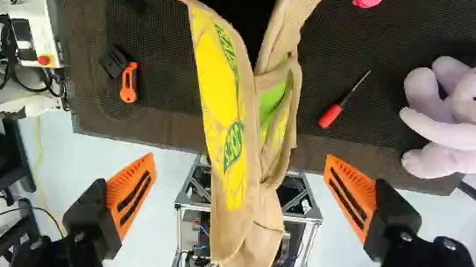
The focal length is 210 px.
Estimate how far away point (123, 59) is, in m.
0.50
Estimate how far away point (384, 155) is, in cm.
57.8
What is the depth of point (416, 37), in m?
0.46
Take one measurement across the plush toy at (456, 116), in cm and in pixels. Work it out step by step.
Real size ≈ 24.8 cm
Opposite edges: (456, 59), (456, 172)
Size in pixels = 172 - 59 = 113 px
